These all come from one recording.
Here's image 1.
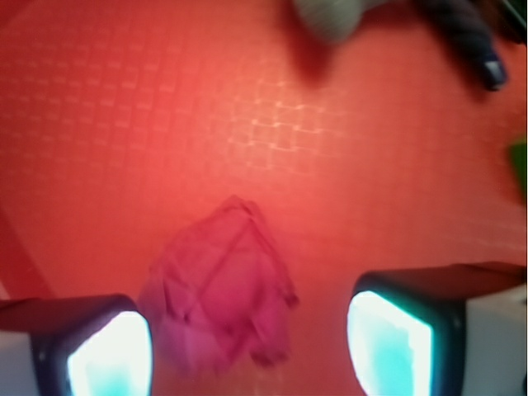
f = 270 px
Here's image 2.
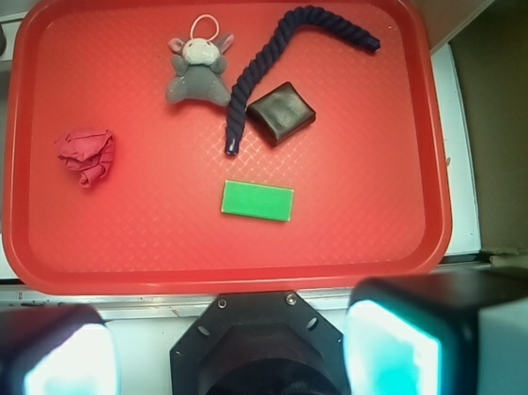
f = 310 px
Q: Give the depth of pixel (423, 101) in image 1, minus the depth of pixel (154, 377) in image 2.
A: -7.2 inches
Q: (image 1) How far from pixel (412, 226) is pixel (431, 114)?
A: 1.8 inches
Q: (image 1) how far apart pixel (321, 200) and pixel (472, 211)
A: 2.4 inches
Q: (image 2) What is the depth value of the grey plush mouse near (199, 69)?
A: 11.6 inches
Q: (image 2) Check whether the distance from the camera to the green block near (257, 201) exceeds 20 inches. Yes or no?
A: no
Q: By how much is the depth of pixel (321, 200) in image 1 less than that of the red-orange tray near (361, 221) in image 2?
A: 8.8 inches
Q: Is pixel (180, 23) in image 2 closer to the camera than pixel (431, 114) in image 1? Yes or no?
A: no
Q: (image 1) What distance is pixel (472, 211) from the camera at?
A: 4.0 inches
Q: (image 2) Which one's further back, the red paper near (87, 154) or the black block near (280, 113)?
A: the black block
